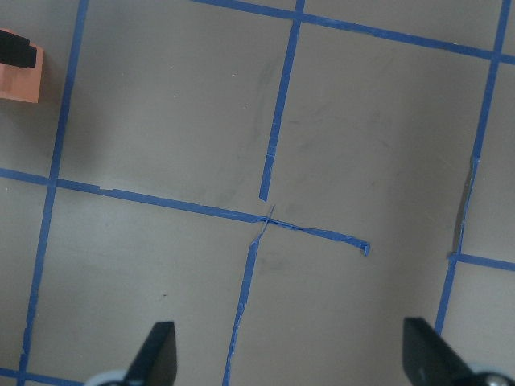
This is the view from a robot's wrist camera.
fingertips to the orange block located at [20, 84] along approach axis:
25.7 centimeters.
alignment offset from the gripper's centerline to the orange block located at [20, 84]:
27.3 centimeters left and 15.1 centimeters up.
